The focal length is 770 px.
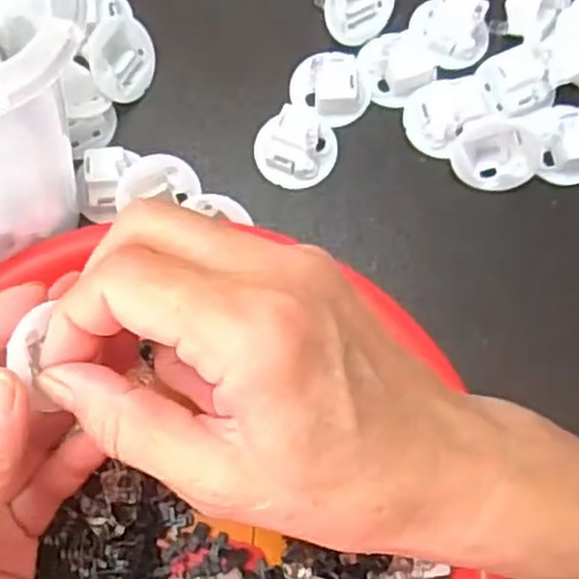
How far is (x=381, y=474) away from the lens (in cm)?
19.5

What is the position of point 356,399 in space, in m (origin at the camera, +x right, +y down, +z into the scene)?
(0.017, 0.027, 0.192)

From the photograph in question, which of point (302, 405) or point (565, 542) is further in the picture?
point (565, 542)

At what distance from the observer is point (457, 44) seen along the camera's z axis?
332 mm

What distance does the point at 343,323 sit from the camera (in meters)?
0.196

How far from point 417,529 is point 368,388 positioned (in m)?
0.042

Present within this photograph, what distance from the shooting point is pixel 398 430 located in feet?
0.660

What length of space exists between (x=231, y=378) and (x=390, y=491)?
51mm

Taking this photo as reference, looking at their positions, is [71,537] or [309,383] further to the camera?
[71,537]

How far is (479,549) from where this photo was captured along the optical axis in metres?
0.209

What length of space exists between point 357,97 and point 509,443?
167mm

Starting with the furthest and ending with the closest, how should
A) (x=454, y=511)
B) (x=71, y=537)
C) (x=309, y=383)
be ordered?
(x=71, y=537) > (x=454, y=511) > (x=309, y=383)

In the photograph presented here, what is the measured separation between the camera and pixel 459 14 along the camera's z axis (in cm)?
32.8

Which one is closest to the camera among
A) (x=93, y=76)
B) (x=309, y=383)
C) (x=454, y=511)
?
(x=309, y=383)

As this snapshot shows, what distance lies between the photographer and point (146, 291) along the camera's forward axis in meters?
0.190

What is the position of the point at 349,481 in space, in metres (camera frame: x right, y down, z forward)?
(0.015, 0.049, 0.195)

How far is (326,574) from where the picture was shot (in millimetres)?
265

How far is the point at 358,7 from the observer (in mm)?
335

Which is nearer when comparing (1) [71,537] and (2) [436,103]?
(1) [71,537]

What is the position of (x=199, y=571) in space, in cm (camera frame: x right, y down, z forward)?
(-3.2, 10.2, 27.0)

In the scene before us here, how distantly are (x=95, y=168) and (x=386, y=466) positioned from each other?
0.569ft

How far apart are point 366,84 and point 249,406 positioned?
188 millimetres

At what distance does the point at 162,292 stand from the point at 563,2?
0.762ft
